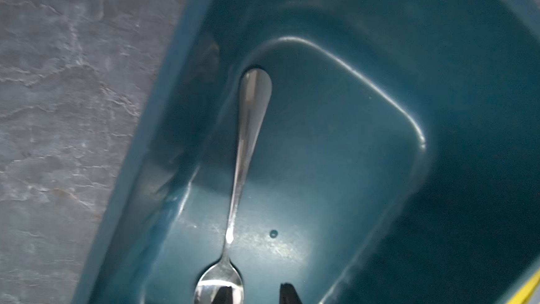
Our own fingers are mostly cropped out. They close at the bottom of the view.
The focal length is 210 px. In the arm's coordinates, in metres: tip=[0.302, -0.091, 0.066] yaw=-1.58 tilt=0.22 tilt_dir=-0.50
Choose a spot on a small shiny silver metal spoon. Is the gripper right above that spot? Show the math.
Small shiny silver metal spoon: pixel (222, 276)
Going straight down, the gripper lands at: (241, 233)
Error right in the image ≈ -0.014 m
Error up in the image ≈ -0.031 m
Image right, in the arm's axes = (cos(yaw), sin(yaw)) = (cos(-1.58), sin(-1.58)) = (-0.009, -1.000)
Image up, in the arm's axes = (-sin(yaw), cos(yaw)) = (1.000, -0.009)
Move = error right * image right + error up * image up = -0.014 * (-0.009, -1.000) + (-0.031) * (1.000, -0.009) = (-0.031, 0.014) m
Target = tip + move = (0.302, -0.091) + (-0.031, 0.014) = (0.271, -0.077) m
Length of the move = sqrt((-0.031)^2 + 0.014^2) = 0.034 m
Lined up (within 0.02 m)? 0.034 >= 0.02, so no
